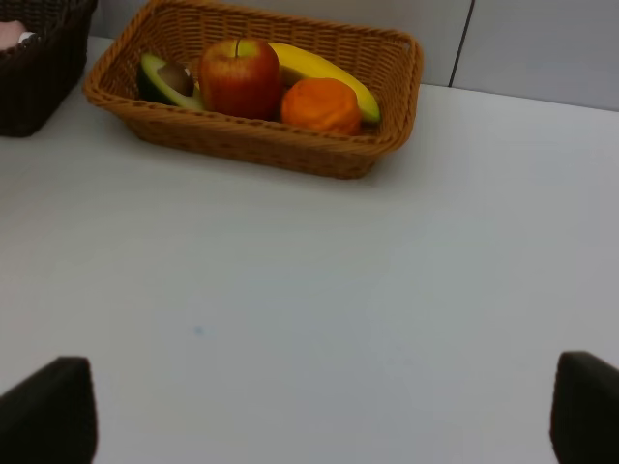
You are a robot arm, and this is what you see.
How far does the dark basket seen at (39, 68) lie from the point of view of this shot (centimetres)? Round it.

About 53 centimeters from the camera.

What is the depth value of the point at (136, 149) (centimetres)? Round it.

Roughly 57 centimeters.

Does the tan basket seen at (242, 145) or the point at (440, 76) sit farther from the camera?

The point at (440, 76) sits farther back.

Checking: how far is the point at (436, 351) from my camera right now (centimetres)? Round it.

Roughly 44 centimeters.

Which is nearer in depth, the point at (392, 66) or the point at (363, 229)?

The closer one is the point at (363, 229).

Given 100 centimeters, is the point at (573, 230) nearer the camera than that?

yes

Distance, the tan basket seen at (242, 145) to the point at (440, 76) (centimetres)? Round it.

I get 27 centimeters.

